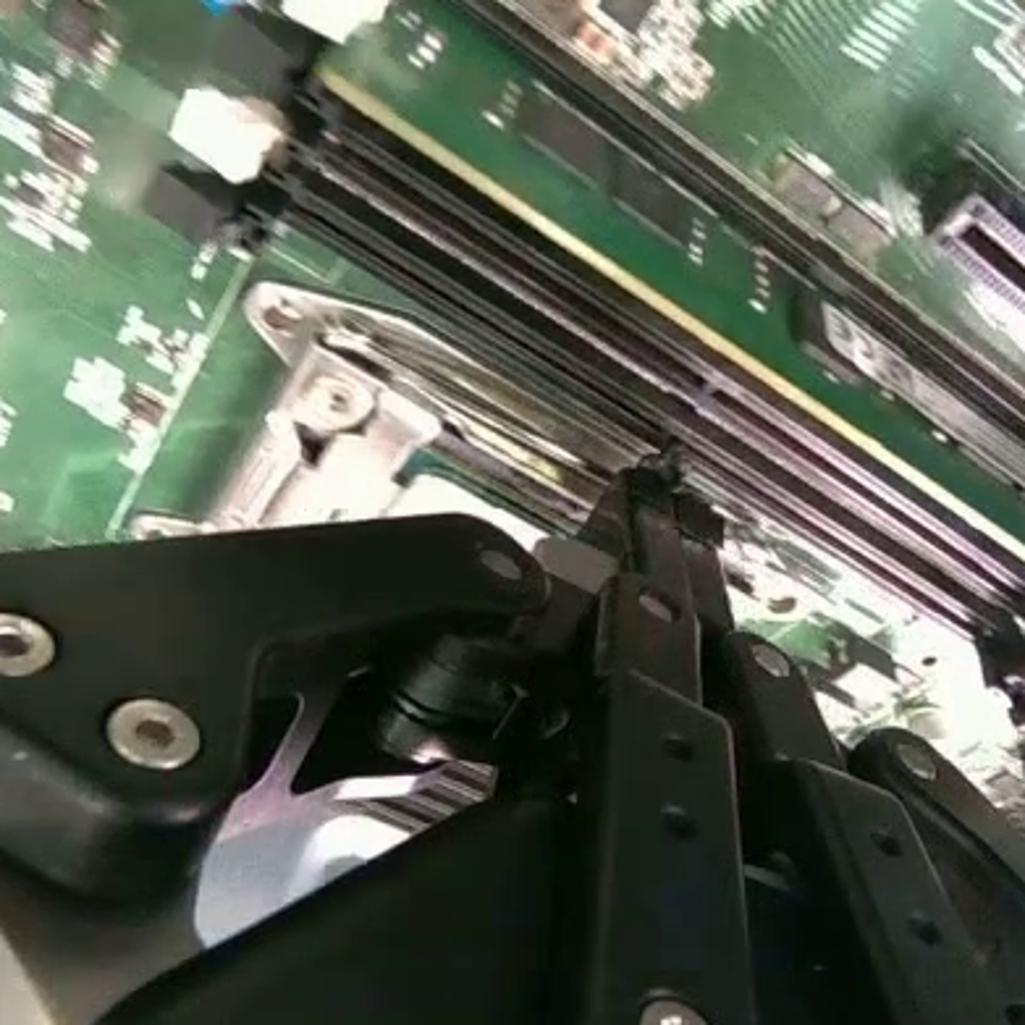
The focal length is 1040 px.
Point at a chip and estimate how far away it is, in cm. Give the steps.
Location: (551, 127)
Opposite edges: (520, 105), (609, 164)
Apparent size = sqrt((609 - 520)**2 + (164 - 105)**2) = 107 px
Real size ~ 1.1 cm
Distance = focal length * real size / apparent size = 1040 * 1.1 / 107 = 10.7 cm
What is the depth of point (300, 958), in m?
0.066
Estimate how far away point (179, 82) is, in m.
0.124
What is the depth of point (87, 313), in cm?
15.0
